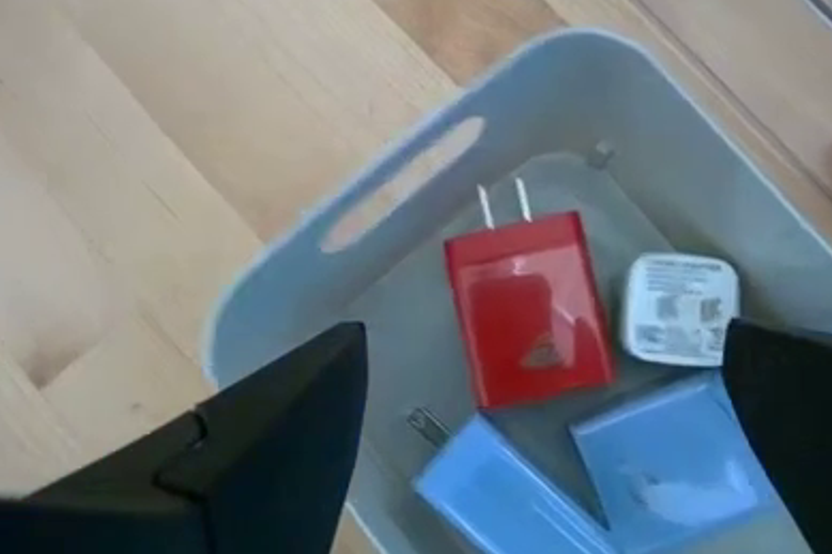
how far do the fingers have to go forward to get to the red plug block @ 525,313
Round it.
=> roughly 10 cm
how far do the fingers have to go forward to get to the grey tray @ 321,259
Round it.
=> roughly 8 cm
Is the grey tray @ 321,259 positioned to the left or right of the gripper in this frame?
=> left
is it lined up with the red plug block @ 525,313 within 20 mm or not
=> no
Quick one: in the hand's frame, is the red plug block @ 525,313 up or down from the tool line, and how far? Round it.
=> down by 4 cm
